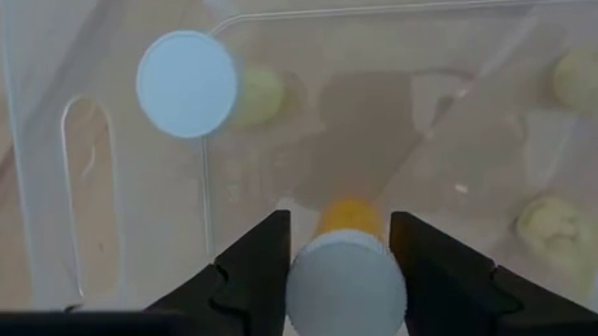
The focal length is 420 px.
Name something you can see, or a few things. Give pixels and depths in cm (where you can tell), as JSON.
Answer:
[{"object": "clear tub", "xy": [97, 184]}, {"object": "white cap", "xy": [344, 292], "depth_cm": 8.9}]

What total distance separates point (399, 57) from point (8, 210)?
188 millimetres

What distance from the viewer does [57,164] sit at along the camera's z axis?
0.618ft

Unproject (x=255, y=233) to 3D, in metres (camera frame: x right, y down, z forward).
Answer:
(-0.009, 0.014, 0.089)

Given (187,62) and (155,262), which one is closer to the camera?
(187,62)

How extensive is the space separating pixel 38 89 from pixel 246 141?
0.096 metres

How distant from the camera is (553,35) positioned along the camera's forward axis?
15.2cm

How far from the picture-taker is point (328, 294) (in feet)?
0.295

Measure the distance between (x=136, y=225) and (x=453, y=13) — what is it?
15.9 cm

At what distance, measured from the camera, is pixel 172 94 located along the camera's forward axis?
10.7 cm

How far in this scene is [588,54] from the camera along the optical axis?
0.150 meters

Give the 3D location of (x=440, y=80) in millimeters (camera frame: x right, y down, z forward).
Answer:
(55, -34, 160)

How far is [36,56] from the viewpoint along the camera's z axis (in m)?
0.181

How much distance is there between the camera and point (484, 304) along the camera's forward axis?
0.197 feet

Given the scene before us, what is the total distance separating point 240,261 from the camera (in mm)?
75

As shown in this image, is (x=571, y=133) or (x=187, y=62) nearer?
(x=187, y=62)

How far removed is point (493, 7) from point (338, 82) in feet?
0.209
